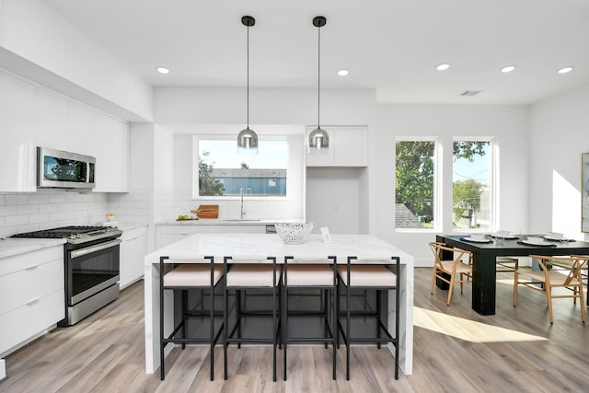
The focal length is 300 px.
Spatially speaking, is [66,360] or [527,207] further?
[527,207]

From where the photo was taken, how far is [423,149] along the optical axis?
5.46 metres

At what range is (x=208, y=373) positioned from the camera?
2.23 m

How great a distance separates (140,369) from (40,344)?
1.09 m

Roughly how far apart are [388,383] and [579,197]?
14.5 feet

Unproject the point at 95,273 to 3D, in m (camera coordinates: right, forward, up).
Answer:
(-2.14, 3.26, -0.83)

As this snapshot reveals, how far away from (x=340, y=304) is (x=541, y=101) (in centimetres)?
511

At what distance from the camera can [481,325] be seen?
304 centimetres

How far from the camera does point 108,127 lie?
3.92 metres

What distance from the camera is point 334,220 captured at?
16.7 feet

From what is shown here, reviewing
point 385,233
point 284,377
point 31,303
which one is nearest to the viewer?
point 284,377

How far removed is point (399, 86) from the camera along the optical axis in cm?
438

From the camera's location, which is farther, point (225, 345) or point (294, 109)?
point (294, 109)

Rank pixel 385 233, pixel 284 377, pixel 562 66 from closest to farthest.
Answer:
pixel 284 377 → pixel 562 66 → pixel 385 233

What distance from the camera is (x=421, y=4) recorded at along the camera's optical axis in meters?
2.52

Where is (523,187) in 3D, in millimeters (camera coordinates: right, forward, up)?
(4062, 5387, 163)

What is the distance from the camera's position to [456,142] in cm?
548

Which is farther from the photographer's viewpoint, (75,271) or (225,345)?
(75,271)

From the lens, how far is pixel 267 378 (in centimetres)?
215

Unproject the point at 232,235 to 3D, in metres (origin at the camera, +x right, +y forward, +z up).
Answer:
(-0.62, 3.01, -0.38)

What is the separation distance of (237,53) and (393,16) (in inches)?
65.4

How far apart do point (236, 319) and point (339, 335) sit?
35.4 inches

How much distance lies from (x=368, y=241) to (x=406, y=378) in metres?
1.06
